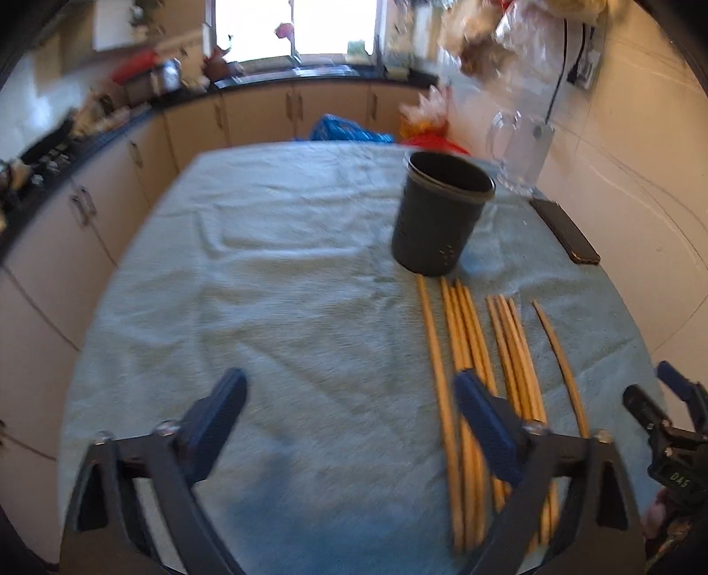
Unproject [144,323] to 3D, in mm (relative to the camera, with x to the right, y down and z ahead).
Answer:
(-194, 27, 199)

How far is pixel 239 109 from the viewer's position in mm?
1047

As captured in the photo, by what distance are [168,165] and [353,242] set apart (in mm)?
1472

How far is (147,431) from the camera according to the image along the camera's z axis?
0.464 feet

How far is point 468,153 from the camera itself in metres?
0.79

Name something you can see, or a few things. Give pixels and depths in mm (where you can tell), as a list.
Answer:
- dark cup (440, 217): 208 mm
- dark phone (567, 230): 344 mm
- glass jug (518, 153)
- tabletop (590, 302)

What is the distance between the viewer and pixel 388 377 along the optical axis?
193 millimetres

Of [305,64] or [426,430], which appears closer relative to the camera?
[426,430]

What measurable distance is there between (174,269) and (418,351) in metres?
0.26

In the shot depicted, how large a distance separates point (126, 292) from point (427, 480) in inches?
12.91

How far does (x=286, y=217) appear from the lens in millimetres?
309

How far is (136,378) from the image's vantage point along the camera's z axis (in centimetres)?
16.6

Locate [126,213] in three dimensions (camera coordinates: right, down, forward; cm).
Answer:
(-96.7, -34.8, 83.0)

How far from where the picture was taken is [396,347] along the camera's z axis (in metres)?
0.21

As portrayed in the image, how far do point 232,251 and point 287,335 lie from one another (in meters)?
0.12

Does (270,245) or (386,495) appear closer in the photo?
(386,495)

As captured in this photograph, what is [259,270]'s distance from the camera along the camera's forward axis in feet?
0.82

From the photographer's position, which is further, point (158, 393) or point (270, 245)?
point (270, 245)
